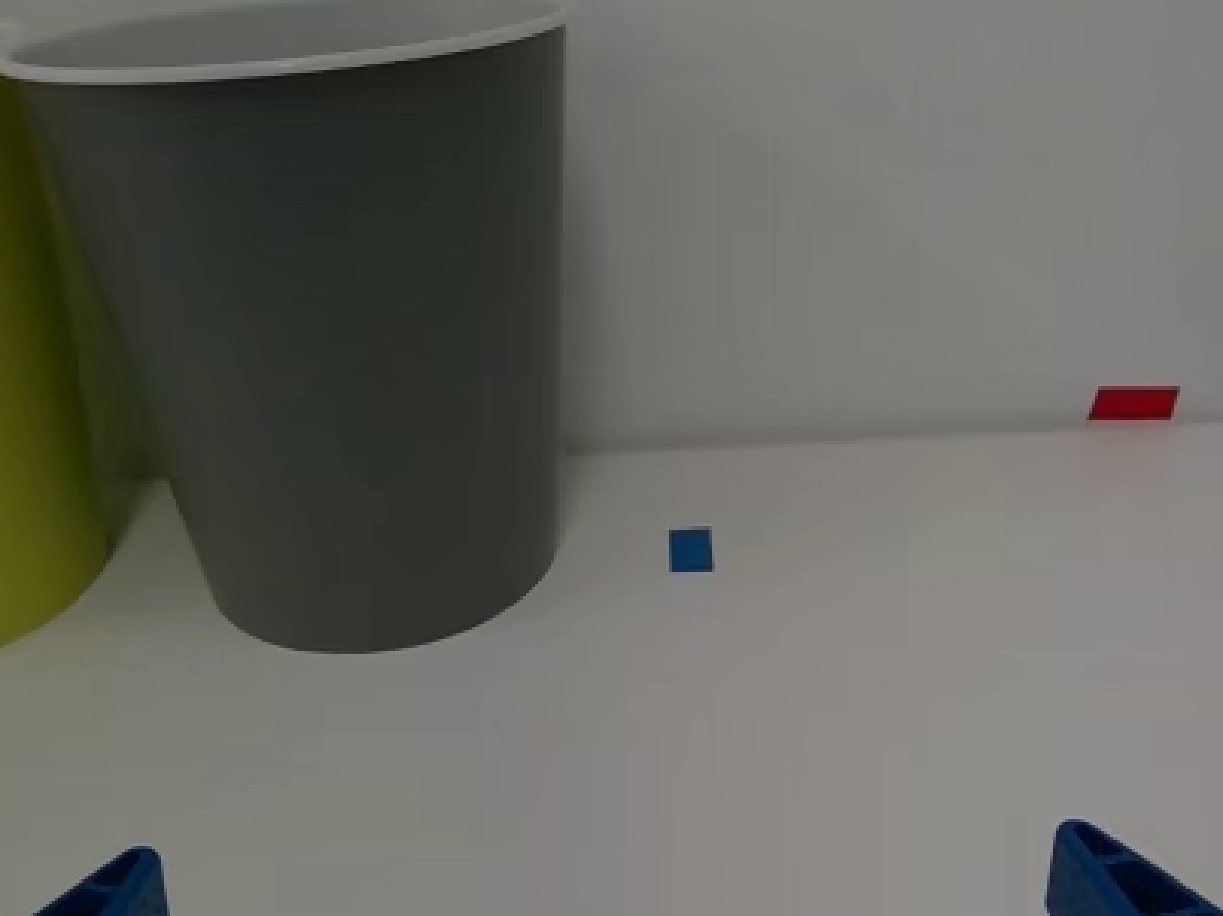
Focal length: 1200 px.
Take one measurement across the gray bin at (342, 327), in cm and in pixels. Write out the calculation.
Physical size: about 28.2 cm
Opposite edges: (277, 5), (329, 651)
Size in the image = sqrt((329 - 277)^2 + (651 - 5)^2) = 648 px
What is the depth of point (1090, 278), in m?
0.591
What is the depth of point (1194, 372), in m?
0.616
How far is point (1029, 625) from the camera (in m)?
0.477
